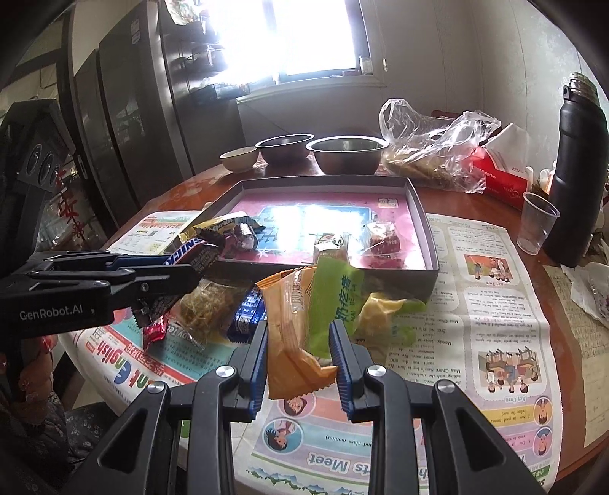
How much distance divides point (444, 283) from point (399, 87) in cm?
132.1

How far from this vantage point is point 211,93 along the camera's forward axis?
801mm

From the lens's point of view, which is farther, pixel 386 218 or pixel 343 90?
pixel 343 90

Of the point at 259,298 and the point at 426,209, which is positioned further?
the point at 426,209

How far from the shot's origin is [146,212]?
51.9cm

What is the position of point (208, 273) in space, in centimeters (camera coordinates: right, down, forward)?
(-10.3, 0.8, 24.3)

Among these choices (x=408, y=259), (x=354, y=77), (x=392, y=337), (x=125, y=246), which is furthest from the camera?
(x=354, y=77)

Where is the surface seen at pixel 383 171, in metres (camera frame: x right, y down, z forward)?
(0.188, -0.219, 0.483)

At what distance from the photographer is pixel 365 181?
1.165ft

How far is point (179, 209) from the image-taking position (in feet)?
1.55

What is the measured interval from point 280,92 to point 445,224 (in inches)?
52.60

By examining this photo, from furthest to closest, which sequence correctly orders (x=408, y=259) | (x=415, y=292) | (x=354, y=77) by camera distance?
(x=354, y=77)
(x=408, y=259)
(x=415, y=292)

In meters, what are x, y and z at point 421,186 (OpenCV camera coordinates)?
(0.233, -0.157, 0.394)

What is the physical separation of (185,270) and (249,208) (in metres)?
0.26

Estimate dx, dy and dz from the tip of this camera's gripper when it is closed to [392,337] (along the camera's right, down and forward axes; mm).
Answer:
(69, 19, 38)

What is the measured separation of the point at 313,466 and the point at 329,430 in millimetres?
29

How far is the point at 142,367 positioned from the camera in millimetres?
176

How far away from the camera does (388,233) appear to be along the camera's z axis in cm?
21.6

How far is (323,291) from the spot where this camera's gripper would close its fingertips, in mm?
52

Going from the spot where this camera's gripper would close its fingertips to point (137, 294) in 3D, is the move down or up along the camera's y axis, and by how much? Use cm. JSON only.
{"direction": "up", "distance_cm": 2.1}

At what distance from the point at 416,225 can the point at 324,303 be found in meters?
0.18

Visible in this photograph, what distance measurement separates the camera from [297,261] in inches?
9.98

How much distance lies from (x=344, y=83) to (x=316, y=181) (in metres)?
1.12

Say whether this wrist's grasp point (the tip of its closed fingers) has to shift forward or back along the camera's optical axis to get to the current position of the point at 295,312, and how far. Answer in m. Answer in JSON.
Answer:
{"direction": "back", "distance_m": 0.023}

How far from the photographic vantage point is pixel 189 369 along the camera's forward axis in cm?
17.6

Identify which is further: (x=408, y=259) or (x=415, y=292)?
(x=408, y=259)

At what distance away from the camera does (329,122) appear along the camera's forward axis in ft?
3.91
